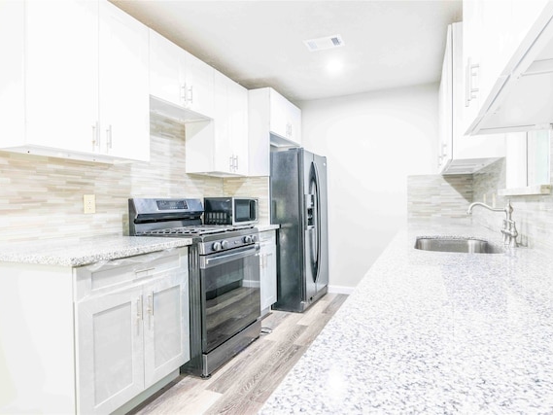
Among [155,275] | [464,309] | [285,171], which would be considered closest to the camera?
[464,309]

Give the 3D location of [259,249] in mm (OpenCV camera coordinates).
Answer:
(-146, 354, 2923)

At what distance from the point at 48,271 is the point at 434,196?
3.53 m

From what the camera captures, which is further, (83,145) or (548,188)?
(83,145)

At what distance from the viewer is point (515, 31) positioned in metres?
0.62

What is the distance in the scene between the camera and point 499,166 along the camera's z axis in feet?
7.83

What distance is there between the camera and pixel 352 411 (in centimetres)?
38

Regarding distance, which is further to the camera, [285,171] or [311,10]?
[285,171]

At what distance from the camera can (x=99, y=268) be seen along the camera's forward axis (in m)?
1.61

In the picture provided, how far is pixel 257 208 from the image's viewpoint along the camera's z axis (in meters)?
3.41

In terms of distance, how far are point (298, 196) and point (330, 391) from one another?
10.2ft

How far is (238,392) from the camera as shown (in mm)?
2044

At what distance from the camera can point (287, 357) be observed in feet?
8.18

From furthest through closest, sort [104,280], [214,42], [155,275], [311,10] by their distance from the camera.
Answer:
[214,42] > [311,10] > [155,275] > [104,280]

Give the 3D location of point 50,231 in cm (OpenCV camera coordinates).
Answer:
(-129, 14, 201)

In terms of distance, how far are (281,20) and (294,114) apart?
1674mm

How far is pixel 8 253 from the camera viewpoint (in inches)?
64.7

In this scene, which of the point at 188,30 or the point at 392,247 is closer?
the point at 392,247

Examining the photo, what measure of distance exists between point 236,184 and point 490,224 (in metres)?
2.41

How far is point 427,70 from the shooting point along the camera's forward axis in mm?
3351

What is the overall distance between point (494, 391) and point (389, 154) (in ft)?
12.5

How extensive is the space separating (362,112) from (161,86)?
2.49 m

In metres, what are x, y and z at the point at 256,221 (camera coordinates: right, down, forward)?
(-0.20, 0.13, 3.39)
